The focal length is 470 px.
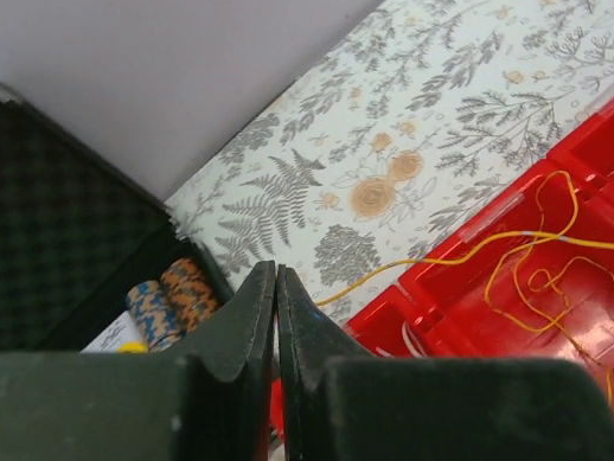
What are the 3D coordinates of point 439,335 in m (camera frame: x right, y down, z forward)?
(0.078, 0.062, 0.281)

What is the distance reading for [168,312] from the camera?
0.427 m

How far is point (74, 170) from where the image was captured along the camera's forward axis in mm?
390

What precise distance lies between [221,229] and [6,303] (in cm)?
22.0

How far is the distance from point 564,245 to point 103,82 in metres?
0.397

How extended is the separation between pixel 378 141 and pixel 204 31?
195mm

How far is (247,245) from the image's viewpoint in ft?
1.526

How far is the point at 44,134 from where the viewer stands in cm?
36.2

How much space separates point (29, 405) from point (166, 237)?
1.459 feet

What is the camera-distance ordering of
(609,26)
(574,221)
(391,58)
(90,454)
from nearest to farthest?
(90,454), (574,221), (609,26), (391,58)

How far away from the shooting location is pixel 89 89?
0.401m

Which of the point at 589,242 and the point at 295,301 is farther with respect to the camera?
the point at 589,242

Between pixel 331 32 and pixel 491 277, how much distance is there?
1.060ft

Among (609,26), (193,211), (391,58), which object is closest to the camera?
(609,26)

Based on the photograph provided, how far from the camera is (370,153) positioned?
44.4 cm

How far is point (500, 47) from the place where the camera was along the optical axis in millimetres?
428

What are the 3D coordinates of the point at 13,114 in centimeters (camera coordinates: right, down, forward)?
(-22.7, -9.0, 34.2)

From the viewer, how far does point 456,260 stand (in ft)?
0.989

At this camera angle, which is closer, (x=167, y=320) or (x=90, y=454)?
(x=90, y=454)

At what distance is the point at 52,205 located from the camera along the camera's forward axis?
1.312 ft

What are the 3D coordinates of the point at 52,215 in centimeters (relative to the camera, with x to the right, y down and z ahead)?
(-22.9, -1.4, 40.5)

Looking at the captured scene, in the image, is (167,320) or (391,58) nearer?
(167,320)

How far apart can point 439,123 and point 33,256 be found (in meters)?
0.394
